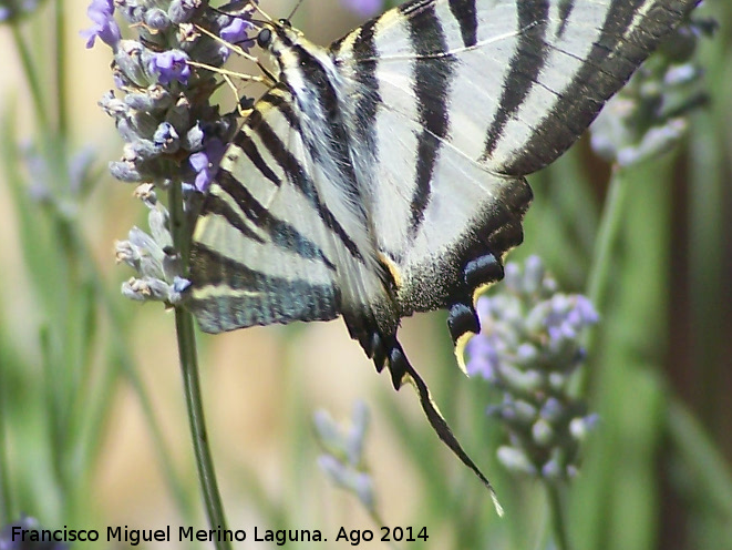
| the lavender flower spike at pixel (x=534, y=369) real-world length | 21 mm. |
